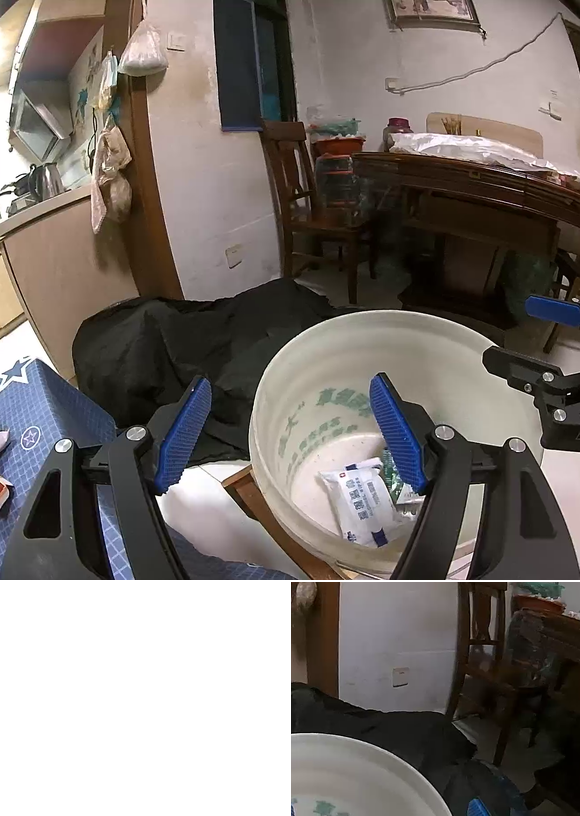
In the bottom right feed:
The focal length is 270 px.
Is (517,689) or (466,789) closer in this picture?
(466,789)

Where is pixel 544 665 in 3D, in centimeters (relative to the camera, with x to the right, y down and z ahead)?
(62.7, -20.4, 141.3)

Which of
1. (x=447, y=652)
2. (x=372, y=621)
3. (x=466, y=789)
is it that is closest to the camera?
(x=466, y=789)

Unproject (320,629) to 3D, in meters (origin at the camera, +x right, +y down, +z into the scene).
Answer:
(-0.443, -0.290, 0.958)

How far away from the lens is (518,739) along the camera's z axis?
147.0cm

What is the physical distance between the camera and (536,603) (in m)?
1.38

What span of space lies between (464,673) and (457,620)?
0.923 ft

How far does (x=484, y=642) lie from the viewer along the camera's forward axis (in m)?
1.41

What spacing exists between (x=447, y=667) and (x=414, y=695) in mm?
249

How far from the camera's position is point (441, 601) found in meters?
1.23

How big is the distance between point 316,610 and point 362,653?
0.27 m

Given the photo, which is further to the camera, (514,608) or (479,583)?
(514,608)

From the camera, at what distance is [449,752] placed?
1034mm

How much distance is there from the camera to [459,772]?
850mm

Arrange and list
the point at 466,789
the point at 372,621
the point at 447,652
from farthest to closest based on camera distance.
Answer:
the point at 447,652, the point at 372,621, the point at 466,789

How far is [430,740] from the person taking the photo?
3.405ft

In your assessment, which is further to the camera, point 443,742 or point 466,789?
point 443,742

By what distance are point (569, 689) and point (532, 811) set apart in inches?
23.20

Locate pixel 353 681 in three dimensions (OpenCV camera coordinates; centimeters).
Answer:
(-34.4, -7.8, 108.9)

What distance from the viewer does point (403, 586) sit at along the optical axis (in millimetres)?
1068

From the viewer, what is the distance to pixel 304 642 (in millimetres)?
1140

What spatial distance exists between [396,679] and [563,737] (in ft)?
3.12

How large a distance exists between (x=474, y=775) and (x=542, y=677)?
84.2 centimetres
